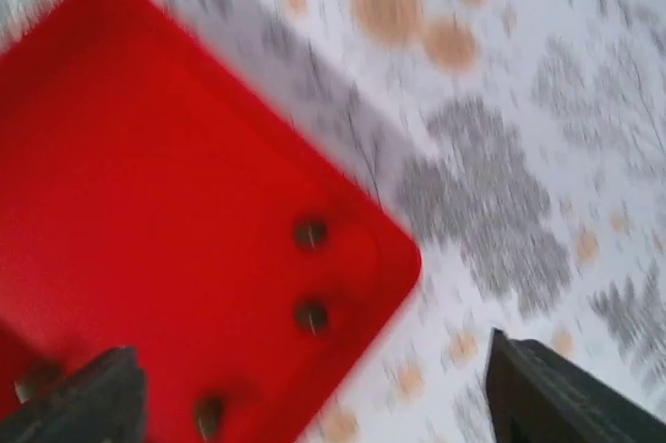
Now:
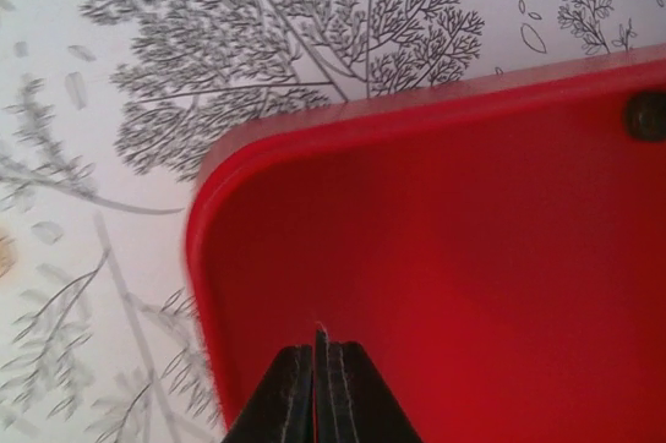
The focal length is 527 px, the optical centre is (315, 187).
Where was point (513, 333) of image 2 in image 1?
[276, 240]
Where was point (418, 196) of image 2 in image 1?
[188, 156]
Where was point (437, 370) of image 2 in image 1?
[228, 271]
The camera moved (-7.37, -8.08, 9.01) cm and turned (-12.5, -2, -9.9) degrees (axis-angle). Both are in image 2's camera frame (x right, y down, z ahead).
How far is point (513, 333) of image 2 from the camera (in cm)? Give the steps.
In image 1: (276, 240)
Lens distortion: small
Corrected for the turn = (276, 240) rotated by (12.5, 2, 9.9) degrees = (296, 119)
Shift in x = 296 - 513 = -217 px
Pixels from centre = 296 - 315 = -19 px
Depth = (focal length × move right - pixels from centre × move ahead) / shift = (527 × (-7.37) - (-19) × 9.01) / (-217) = (-3883.99 - (-171.19)) / (-217) = -3712.8 / (-217) = 17.1 cm
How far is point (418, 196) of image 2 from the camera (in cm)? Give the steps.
In image 1: (188, 156)
Lens distortion: small
Corrected for the turn = (188, 156) rotated by (12.5, 2, 9.9) degrees = (220, 18)
Shift in x = 220 - 418 = -198 px
Pixels from centre = 220 - 315 = -95 px
Depth = (focal length × move right - pixels from centre × move ahead) / shift = (527 × (-7.37) - (-95) × 9.01) / (-198) = (-3883.99 - (-855.95)) / (-198) = -3028.04 / (-198) = 15.3 cm
